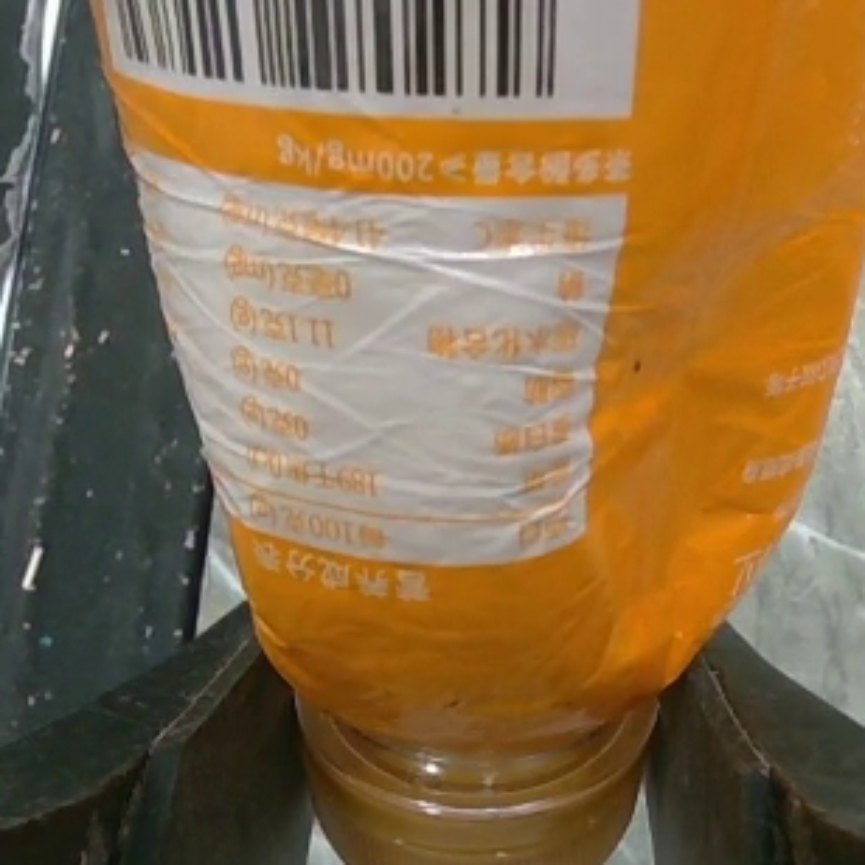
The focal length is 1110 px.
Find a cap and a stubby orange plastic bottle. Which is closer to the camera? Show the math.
Cap: pixel (459, 832), depth: about 10.9 cm
Stubby orange plastic bottle: pixel (504, 80), depth: about 6.2 cm
Depths: 6.2 < 10.9
Closer to the camera: stubby orange plastic bottle
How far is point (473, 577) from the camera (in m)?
0.080
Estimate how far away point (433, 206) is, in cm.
6.5
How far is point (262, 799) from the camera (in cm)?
10.9
